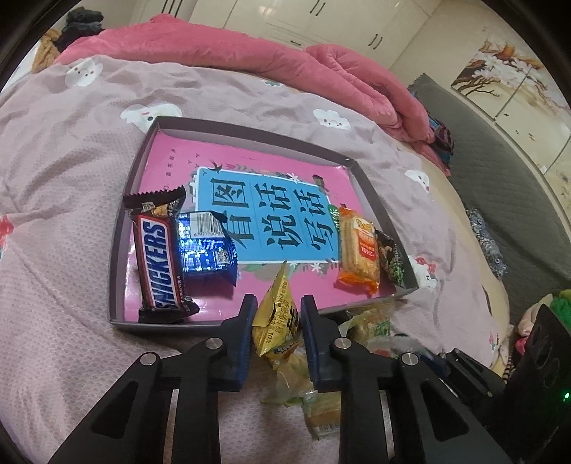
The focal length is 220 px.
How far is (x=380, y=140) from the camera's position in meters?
0.536

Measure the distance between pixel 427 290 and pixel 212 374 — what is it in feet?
1.030

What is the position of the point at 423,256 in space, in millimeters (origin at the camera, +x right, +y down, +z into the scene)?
(257, 21, 338)

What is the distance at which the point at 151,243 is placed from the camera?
0.358 ft

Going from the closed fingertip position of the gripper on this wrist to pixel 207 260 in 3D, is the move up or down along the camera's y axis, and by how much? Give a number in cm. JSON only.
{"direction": "up", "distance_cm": 2.4}

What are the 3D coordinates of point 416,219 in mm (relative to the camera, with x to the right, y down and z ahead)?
(262, -49, 369)

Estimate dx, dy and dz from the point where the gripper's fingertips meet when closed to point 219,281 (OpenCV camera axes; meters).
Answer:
(-0.047, -0.006, 0.034)

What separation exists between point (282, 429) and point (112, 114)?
39.7 cm

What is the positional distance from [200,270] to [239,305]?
43 mm

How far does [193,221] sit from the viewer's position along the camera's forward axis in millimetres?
153

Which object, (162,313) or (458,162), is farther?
(458,162)

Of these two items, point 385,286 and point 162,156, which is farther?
point 385,286

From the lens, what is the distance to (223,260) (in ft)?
0.485

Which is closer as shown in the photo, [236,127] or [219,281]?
[219,281]

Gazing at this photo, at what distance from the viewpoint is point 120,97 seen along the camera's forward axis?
21.1 cm

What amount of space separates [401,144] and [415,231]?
80.1 centimetres

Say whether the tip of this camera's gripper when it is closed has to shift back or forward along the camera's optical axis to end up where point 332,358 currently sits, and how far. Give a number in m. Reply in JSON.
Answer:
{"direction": "back", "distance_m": 0.058}

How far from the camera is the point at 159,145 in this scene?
0.201 meters

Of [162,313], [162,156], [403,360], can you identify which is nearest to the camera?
[403,360]

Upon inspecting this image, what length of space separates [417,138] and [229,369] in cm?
132.9

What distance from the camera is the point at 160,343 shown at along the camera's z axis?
119 mm

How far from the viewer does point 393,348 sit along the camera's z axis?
140mm

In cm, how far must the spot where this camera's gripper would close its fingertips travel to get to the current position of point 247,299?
3.2

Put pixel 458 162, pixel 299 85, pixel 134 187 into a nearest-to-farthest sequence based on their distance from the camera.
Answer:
pixel 134 187 → pixel 299 85 → pixel 458 162

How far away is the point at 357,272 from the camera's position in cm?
20.7

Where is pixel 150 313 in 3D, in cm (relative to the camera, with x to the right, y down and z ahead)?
(-7.9, 4.2, 11.1)

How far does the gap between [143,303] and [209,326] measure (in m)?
0.043
